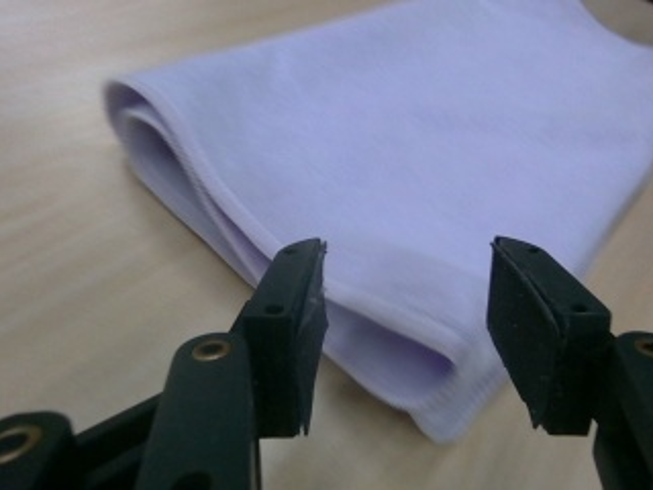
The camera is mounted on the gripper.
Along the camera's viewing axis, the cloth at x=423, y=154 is 23 cm out.
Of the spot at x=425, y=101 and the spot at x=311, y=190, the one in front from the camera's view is the spot at x=311, y=190.
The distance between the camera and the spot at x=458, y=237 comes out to 20 cm.
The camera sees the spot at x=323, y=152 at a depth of 21 cm.
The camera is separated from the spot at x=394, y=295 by 16 cm.
